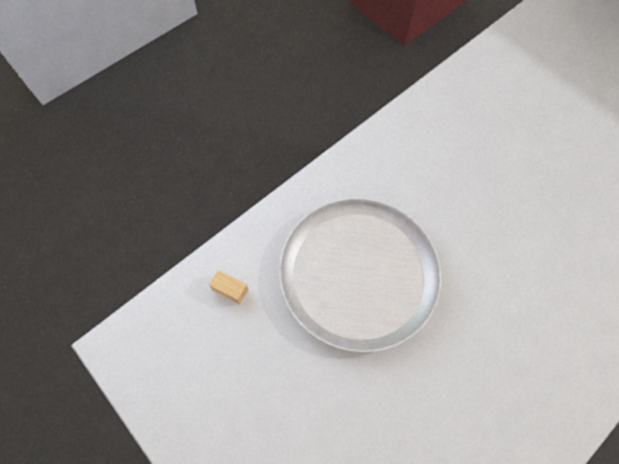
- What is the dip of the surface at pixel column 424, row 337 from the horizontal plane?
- 0°.
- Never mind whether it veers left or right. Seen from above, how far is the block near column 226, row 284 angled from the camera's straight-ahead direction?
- 65°.
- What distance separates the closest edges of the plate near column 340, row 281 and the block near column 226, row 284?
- 0.042 m.
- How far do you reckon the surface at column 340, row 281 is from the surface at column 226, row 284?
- 0.146 m.
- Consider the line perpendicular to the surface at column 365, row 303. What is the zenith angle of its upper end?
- 0°.
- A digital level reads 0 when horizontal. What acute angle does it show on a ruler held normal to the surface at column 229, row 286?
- 90°.
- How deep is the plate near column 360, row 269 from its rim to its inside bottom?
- 0.016 m.
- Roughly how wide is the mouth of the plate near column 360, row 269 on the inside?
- 0.203 m.
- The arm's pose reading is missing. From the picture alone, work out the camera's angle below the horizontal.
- 66°.
